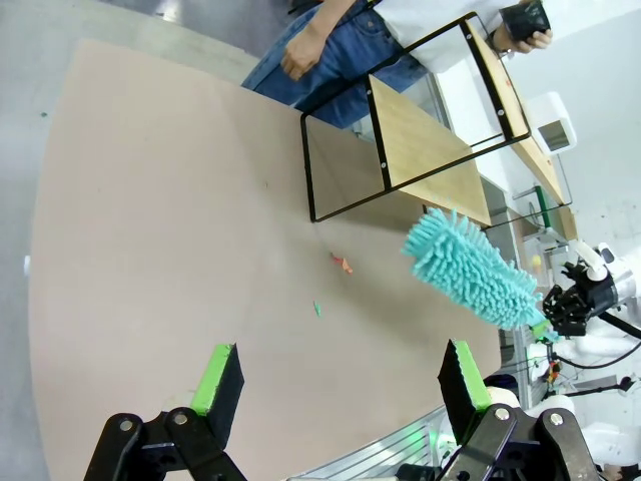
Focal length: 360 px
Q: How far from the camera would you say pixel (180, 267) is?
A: Depth: 415 millimetres.
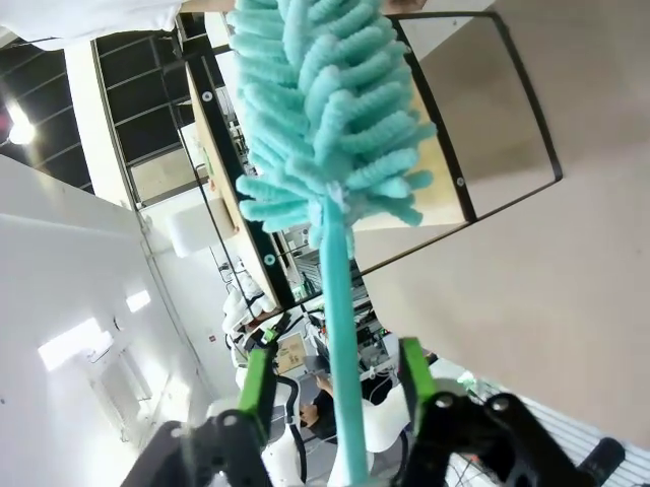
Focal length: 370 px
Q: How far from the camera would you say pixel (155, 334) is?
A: Depth: 4507 millimetres.
